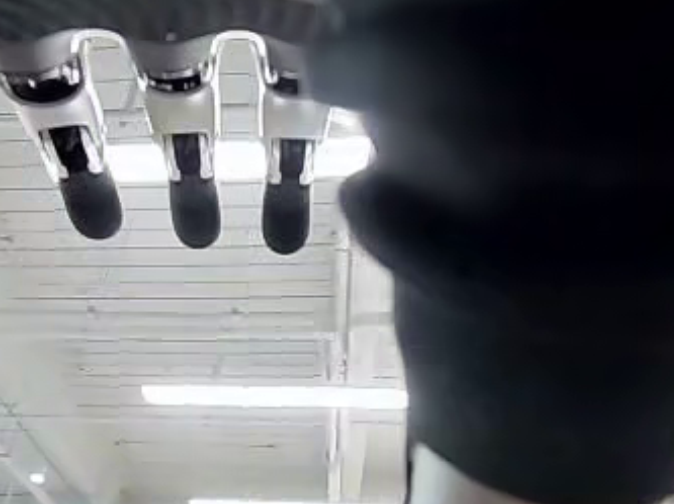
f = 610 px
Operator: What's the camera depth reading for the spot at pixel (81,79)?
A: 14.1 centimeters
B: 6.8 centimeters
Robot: A
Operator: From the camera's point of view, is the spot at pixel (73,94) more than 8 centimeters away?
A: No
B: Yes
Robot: B
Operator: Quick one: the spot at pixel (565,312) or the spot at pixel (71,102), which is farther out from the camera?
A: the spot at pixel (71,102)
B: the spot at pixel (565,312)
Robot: A
